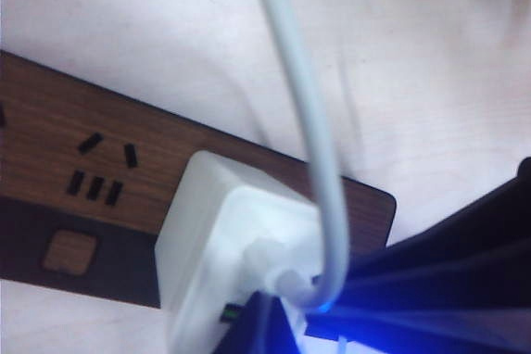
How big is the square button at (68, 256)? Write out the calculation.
True size ≈ 1.4 cm
Opposite edges: (64, 273), (75, 233)
Apparent size = √((75 - 64)² + (273 - 233)²) = 41 px
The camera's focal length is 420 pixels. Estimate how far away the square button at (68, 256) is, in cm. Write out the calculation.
Distance from the camera = focal length × true size / apparent size = 420 × 1.4 / 41 = 14.3 cm
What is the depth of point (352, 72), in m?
0.208
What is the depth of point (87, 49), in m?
0.164
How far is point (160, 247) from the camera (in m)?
0.136
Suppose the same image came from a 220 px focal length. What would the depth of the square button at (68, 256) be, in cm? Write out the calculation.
Distance from the camera = focal length × true size / apparent size = 220 × 1.4 / 41 = 7.5 cm
